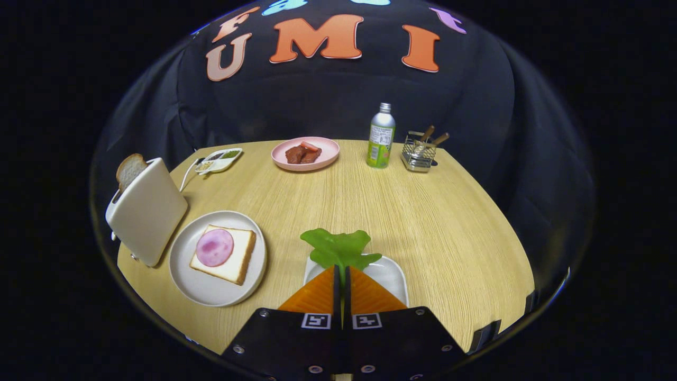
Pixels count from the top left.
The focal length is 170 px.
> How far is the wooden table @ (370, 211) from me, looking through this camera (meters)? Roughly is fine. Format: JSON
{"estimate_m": 0.34}
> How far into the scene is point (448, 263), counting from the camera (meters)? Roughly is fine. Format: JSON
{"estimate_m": 0.23}
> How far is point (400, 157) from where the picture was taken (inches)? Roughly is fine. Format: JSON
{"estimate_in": 21}
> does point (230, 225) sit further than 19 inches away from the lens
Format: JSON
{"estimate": false}
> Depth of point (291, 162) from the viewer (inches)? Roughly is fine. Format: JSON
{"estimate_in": 17}
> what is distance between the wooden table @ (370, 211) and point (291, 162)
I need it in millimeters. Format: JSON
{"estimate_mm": 260}
